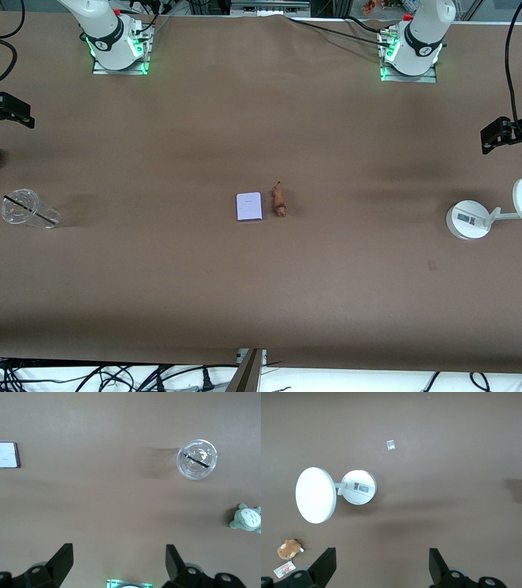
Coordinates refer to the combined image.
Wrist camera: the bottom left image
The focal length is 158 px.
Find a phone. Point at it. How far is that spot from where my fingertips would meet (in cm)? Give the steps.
Where the fingertips would meet: pixel (121, 548), depth ~ 16.4 cm
Phone: pixel (9, 455), depth ~ 54.3 cm
Ahead = object depth - fingertip depth = 54.3 - 16.4 = 37.9 cm
Right of the fingertips ~ -41.4 cm
Down from the fingertips ~ -18.3 cm
Total distance = sqrt(ahead**2 + right**2 + down**2) = sqrt(37.9**2 + (-41.4)**2 + (-18.3)**2) = 59.0 cm
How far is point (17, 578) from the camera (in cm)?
10.7
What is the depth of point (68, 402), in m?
0.502
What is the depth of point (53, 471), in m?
0.561
